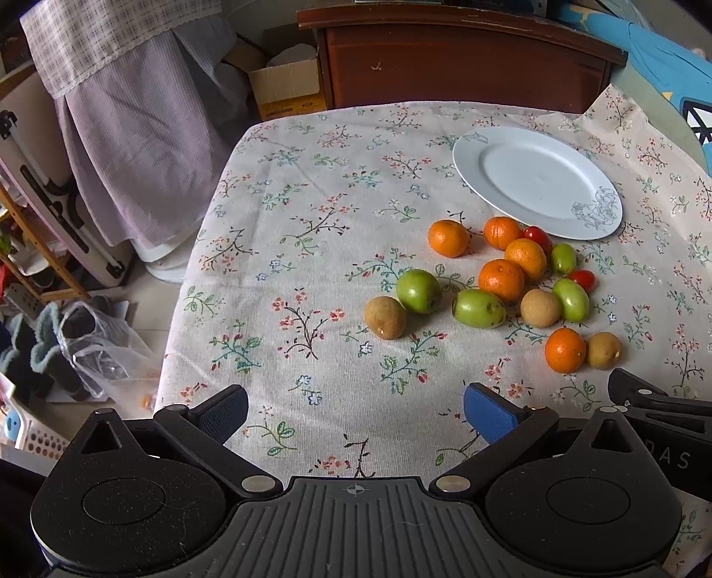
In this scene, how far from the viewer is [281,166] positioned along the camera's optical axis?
0.353m

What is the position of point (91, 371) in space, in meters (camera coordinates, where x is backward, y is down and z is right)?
(-0.384, 0.099, -0.409)

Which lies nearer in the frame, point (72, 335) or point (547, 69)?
point (547, 69)

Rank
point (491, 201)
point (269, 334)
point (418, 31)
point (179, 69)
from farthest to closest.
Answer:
1. point (179, 69)
2. point (418, 31)
3. point (491, 201)
4. point (269, 334)

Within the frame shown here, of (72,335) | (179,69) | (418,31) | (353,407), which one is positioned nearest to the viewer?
(353,407)

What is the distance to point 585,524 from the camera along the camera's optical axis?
40 mm

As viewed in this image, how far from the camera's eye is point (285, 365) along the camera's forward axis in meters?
0.217

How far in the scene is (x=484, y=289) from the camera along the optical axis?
0.226 metres

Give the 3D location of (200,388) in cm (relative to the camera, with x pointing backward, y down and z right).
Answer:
(-20.4, 5.5, -10.7)

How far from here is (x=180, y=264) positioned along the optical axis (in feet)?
2.218

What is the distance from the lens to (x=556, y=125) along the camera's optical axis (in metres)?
0.389

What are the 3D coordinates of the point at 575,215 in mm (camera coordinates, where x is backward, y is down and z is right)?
(-279, -94, 225)

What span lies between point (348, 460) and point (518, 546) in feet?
0.489

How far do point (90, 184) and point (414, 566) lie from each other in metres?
0.721

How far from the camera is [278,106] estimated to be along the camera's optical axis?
0.530m

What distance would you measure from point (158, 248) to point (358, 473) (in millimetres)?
662

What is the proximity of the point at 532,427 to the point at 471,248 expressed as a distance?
209 millimetres

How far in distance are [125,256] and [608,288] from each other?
980mm

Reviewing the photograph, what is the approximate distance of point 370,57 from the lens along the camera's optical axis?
13.98 inches

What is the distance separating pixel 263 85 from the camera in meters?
0.480

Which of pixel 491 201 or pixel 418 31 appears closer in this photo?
pixel 491 201

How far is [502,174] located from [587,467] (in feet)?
1.097

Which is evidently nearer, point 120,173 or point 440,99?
point 440,99
